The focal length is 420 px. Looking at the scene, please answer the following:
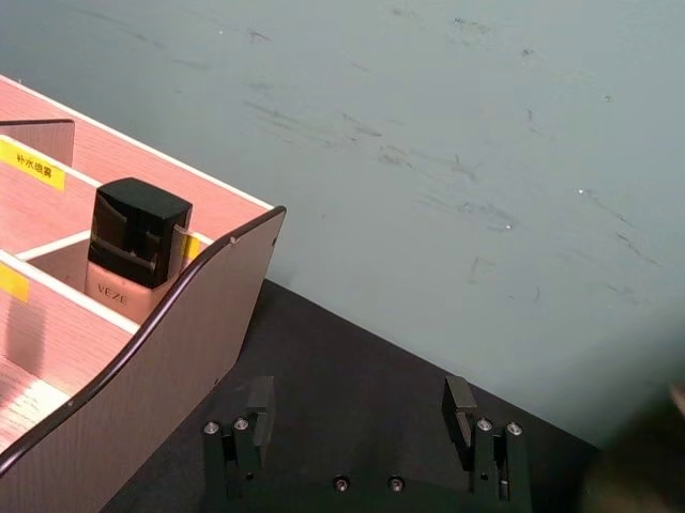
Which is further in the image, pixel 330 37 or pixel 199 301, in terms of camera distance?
pixel 330 37

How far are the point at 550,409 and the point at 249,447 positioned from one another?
15.29 inches

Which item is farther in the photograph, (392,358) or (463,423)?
(392,358)

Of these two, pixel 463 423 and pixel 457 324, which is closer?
pixel 463 423

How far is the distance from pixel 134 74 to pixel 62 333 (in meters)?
0.339

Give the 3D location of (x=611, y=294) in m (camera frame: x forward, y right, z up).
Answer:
(0.365, 0.238, -0.033)

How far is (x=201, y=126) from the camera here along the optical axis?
430 mm

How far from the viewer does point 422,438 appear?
0.329 m

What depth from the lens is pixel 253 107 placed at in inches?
15.97

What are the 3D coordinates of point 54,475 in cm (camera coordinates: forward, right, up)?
(15.3, -10.5, -8.0)

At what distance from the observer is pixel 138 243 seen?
196 mm

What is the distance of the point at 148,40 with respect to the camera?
1.362ft

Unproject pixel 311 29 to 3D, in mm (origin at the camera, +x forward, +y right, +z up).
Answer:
(365, -24, 199)

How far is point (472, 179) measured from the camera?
36.8cm

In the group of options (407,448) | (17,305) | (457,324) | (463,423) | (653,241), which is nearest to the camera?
(463,423)

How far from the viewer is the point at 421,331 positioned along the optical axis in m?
0.434

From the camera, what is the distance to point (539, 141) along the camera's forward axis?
342 mm

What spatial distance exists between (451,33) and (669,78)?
16.1 cm

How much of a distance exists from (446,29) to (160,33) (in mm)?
275

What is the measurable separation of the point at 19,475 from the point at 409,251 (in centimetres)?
33.1

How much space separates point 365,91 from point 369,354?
0.785 feet

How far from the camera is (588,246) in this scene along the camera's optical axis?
1.175 ft

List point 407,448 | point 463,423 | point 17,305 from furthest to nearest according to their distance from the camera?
1. point 407,448
2. point 17,305
3. point 463,423
